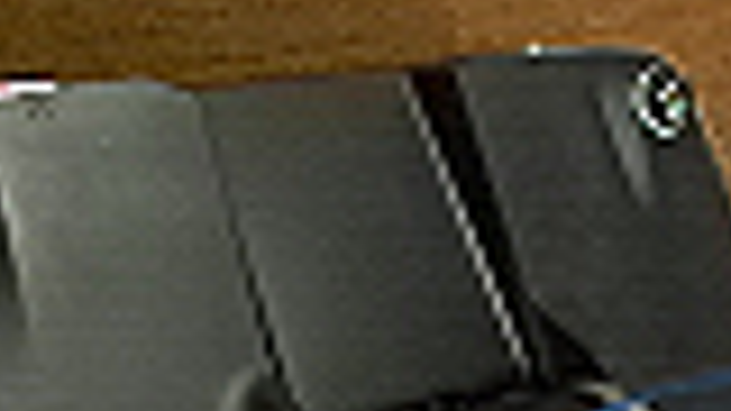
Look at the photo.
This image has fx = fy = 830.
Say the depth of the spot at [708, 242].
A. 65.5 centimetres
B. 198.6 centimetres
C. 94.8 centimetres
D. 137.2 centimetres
A
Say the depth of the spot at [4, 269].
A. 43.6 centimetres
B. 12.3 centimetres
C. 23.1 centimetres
A
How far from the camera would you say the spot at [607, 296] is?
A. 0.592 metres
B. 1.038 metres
A
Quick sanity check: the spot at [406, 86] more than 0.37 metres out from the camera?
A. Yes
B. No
A
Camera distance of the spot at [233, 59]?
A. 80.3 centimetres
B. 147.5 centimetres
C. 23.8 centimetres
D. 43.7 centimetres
A
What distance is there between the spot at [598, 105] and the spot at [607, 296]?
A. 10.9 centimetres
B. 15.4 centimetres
B
